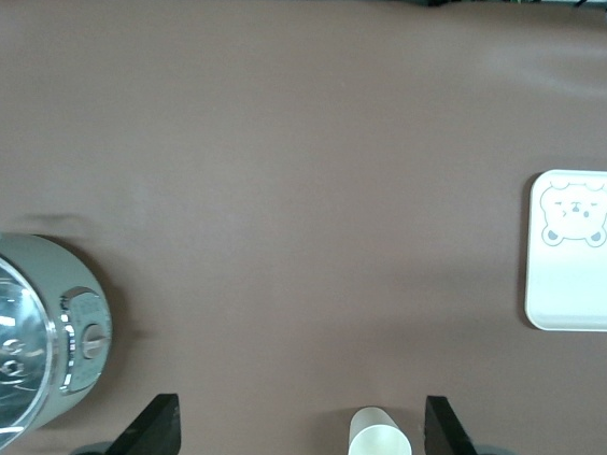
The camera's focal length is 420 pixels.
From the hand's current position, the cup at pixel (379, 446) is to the right.
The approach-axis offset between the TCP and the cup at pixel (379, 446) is 31.5 cm.
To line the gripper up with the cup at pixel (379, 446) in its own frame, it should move 7.0 cm to the right and 18.8 cm down.
